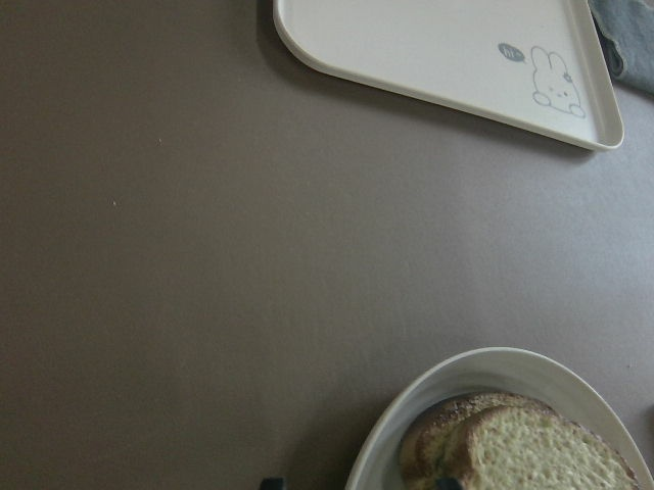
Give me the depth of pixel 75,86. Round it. 22 centimeters.
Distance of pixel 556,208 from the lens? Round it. 35 centimeters.
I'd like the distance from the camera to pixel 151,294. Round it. 21 centimeters.
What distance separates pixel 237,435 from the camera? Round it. 20 centimeters.
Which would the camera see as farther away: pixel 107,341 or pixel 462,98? Pixel 462,98.
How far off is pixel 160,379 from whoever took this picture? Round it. 20 centimeters.
